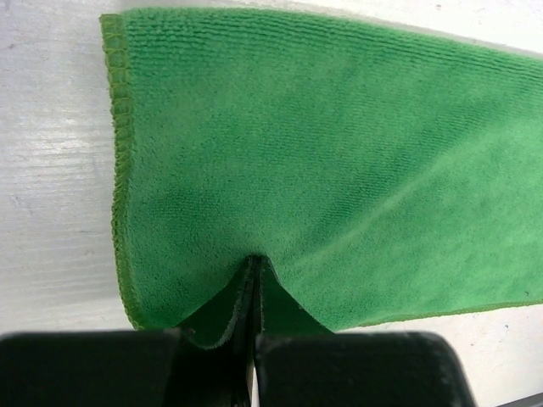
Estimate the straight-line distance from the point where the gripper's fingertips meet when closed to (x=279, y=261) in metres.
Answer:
0.009

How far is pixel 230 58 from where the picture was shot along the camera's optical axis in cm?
10.7

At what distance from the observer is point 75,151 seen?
109mm

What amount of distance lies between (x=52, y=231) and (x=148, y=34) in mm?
78

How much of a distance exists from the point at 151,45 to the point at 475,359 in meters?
0.312

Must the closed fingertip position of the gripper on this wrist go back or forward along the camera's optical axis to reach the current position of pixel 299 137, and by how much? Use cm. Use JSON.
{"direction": "back", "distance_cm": 2.2}

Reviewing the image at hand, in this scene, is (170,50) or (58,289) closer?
(170,50)

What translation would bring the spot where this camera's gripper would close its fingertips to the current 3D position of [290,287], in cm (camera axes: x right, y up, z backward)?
(1.5, -1.5, -1.0)

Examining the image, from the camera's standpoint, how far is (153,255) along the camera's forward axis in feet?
0.432

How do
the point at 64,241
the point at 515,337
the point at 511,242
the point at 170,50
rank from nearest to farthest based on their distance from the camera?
the point at 170,50 < the point at 64,241 < the point at 511,242 < the point at 515,337

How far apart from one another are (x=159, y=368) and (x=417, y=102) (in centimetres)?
13.5

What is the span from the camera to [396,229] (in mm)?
162

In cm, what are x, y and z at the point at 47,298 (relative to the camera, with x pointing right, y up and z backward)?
(-9.3, -3.7, -13.2)

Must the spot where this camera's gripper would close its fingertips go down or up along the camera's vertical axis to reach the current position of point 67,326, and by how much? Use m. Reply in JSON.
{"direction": "down", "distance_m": 0.028}

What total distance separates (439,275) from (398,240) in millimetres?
45

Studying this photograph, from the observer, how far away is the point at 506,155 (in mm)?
160

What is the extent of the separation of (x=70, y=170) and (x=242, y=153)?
5.9 cm

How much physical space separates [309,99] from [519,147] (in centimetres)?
11.4

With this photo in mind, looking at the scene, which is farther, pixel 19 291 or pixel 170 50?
pixel 19 291

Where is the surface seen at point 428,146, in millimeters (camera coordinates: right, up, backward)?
(66, 26, -143)

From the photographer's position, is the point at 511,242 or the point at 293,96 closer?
the point at 293,96

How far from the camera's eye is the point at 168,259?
0.441 feet

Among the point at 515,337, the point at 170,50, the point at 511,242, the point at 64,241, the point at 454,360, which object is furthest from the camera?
the point at 515,337

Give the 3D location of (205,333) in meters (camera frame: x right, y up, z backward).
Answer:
(-0.015, -0.027, -0.071)

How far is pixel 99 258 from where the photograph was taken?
0.130m

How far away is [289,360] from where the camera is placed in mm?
32

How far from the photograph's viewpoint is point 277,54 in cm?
11.0
